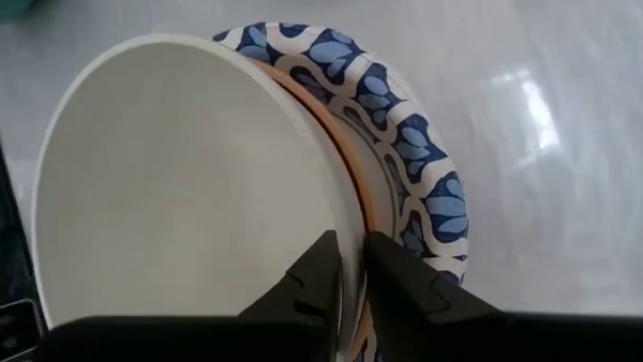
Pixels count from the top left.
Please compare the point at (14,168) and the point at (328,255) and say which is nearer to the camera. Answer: The point at (328,255)
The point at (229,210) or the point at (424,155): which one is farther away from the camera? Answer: The point at (229,210)
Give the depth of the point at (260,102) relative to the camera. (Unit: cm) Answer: About 13.1cm
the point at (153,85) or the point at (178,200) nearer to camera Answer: The point at (153,85)
